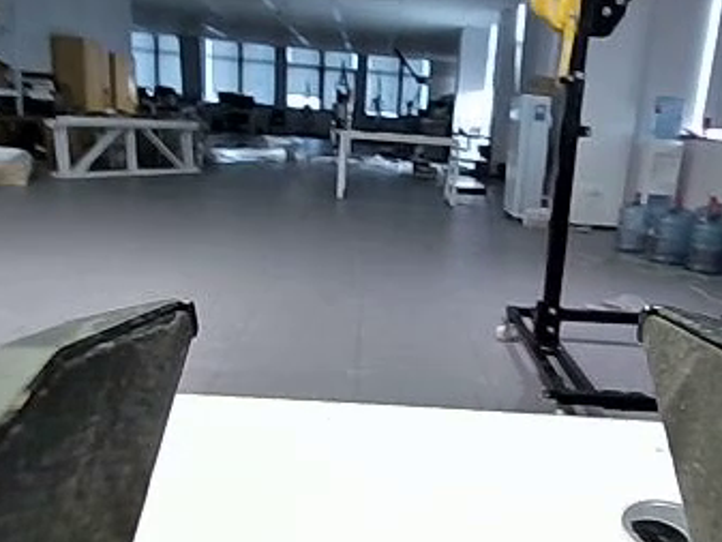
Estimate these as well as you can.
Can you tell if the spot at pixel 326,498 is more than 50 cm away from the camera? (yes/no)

No.

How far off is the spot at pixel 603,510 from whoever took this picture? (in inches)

13.4 in.

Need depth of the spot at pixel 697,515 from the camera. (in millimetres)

78 mm.

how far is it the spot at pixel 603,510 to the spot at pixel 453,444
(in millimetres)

100 mm.

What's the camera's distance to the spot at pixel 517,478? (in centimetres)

37.2 cm.

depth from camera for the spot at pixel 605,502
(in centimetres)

35.1 cm.

